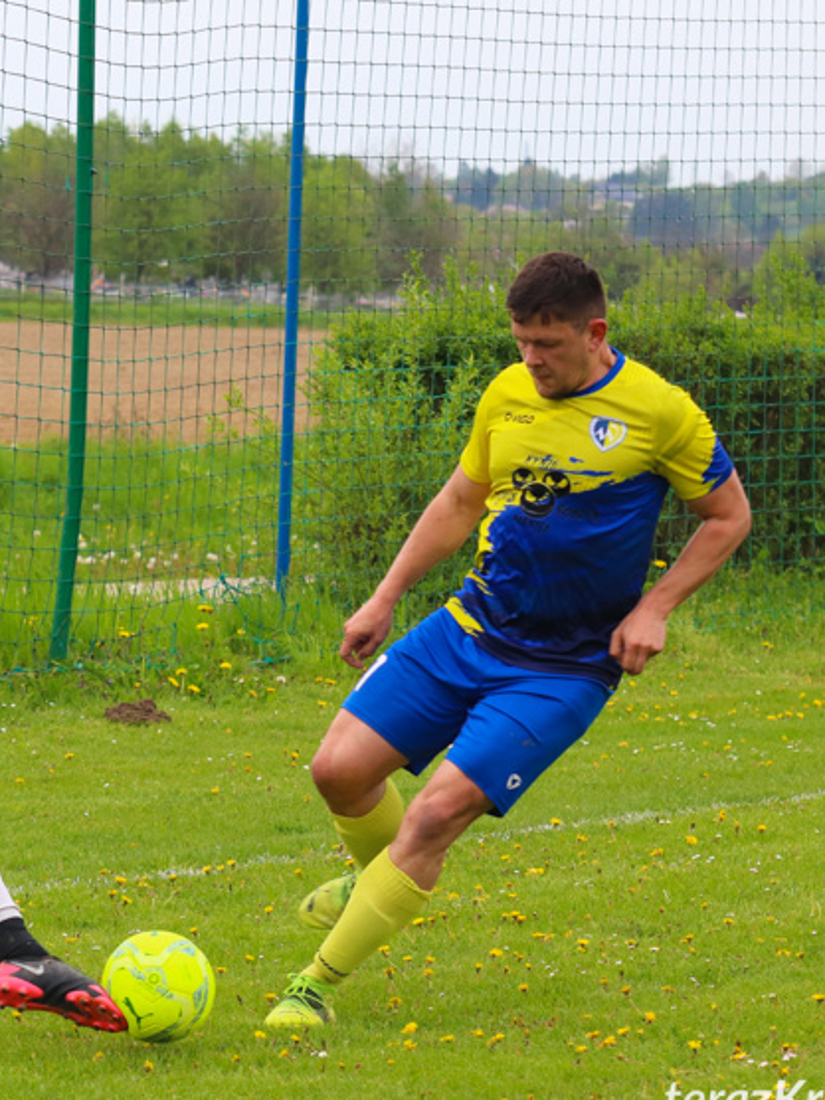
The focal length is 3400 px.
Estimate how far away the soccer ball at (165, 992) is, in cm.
829.7
